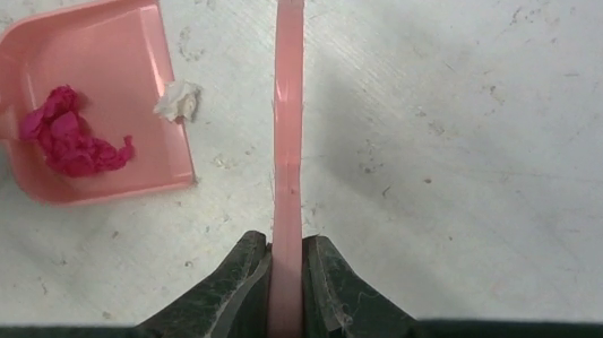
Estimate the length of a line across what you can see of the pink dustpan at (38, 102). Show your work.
True size ≈ 14.1 cm
Edges: (21, 20), (60, 204)
Size in the image = sqrt((60 - 21)^2 + (204 - 20)^2) = 188 px
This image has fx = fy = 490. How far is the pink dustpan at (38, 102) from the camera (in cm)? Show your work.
Distance = focal length * true size / size in the image = 490 * 14.1 / 188 = 36.8 cm
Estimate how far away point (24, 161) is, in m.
0.364
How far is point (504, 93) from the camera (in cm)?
32.5
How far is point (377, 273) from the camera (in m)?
0.348
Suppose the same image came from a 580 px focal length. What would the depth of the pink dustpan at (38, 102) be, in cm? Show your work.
Distance = focal length * true size / size in the image = 580 * 14.1 / 188 = 43.5 cm
